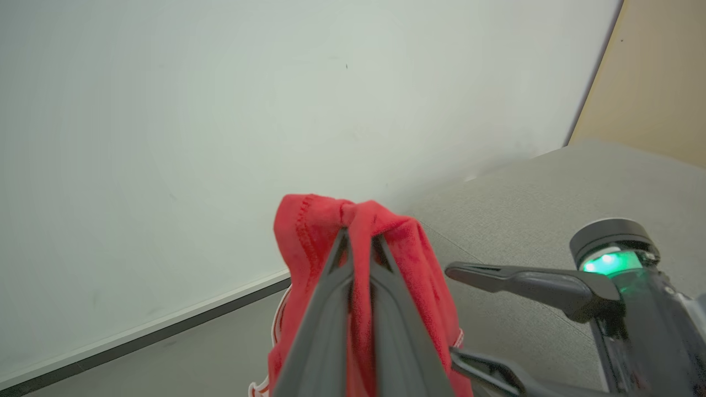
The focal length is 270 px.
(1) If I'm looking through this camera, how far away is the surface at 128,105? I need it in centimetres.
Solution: 43.8 centimetres.
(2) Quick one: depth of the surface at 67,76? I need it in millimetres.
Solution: 380 millimetres.
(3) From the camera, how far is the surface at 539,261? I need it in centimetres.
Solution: 44.2 centimetres.
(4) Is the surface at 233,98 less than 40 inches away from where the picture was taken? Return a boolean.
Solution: True
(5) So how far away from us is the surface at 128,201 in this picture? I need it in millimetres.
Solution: 499 millimetres.
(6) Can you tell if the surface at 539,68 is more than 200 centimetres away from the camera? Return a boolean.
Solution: False
